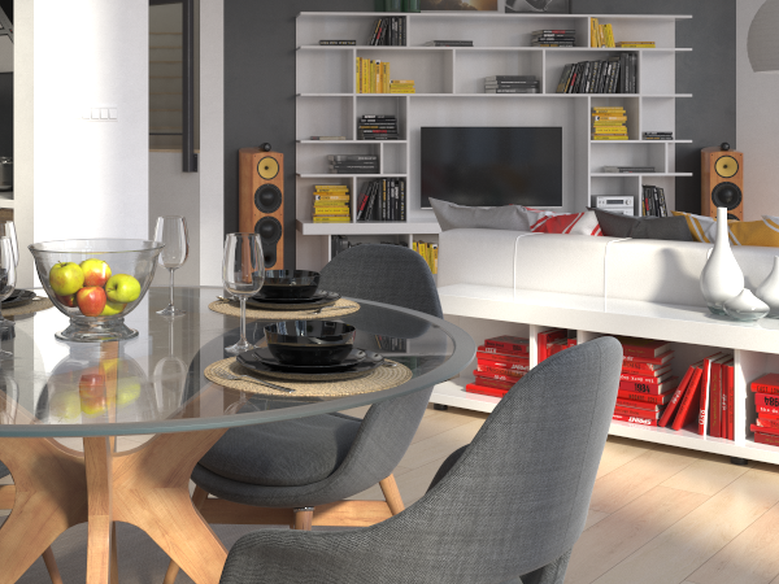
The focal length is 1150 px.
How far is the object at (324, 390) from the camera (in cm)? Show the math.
Opposite edges: (205, 377), (411, 378)
Actual span ~ 35.9 cm
Apparent span = sqrt((411 - 205)**2 + (378 - 377)**2) = 206 px
Depth = focal length * actual span / apparent span = 1150 * 35.9 / 206 = 200.4 cm
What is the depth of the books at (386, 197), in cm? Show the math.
Opposite edges: (386, 178), (387, 221)
Actual span ~ 32.5 cm
Apparent span = sqrt((387 - 386)**2 + (221 - 178)**2) = 43 px
Depth = focal length * actual span / apparent span = 1150 * 32.5 / 43 = 869.2 cm
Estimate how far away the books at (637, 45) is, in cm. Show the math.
Opposite edges: (615, 45), (655, 44)
Actual span ~ 30.5 cm
Apparent span = sqrt((655 - 615)**2 + (45 - 44)**2) = 40 px
Depth = focal length * actual span / apparent span = 1150 * 30.5 / 40 = 876.9 cm
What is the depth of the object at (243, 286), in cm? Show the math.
Opposite edges: (243, 232), (243, 351)
Actual span ~ 22.6 cm
Apparent span = 351 - 232 = 119 px
Depth = focal length * actual span / apparent span = 1150 * 22.6 / 119 = 218.4 cm
